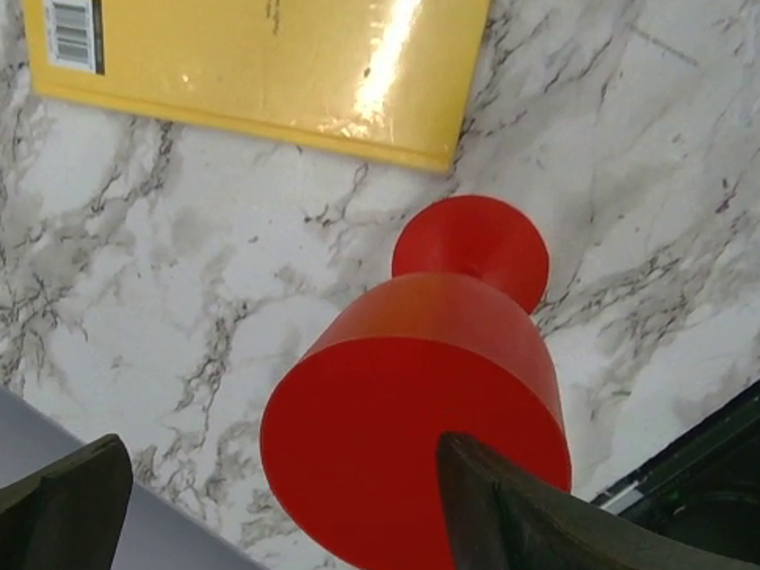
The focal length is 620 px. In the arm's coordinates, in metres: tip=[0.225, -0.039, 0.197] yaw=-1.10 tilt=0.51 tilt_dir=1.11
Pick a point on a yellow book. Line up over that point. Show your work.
Yellow book: at (361, 71)
Spot straight below the gripper: (307, 409)
Gap right in the image: about -0.024 m, after correcting for the viewing angle (in raw pixels, the point is right of the landing spot)
Gap up in the image: about 0.080 m
Image right, in the arm's axes = (cos(yaw), sin(yaw)) = (cos(-1.10), sin(-1.10)) = (0.454, -0.891)
Image up, in the arm's axes = (-sin(yaw), cos(yaw)) = (0.891, 0.454)
Move = gap right * image right + gap up * image up = -0.024 * (0.454, -0.891) + 0.080 * (0.891, 0.454) = (0.060, 0.058) m
Target = tip + move = (0.225, -0.039) + (0.060, 0.058) = (0.285, 0.019) m
Length of the move = sqrt(0.060^2 + 0.058^2) = 0.083 m
Lined up to begin with (within 0.02 m)? 0.083 >= 0.02, so no
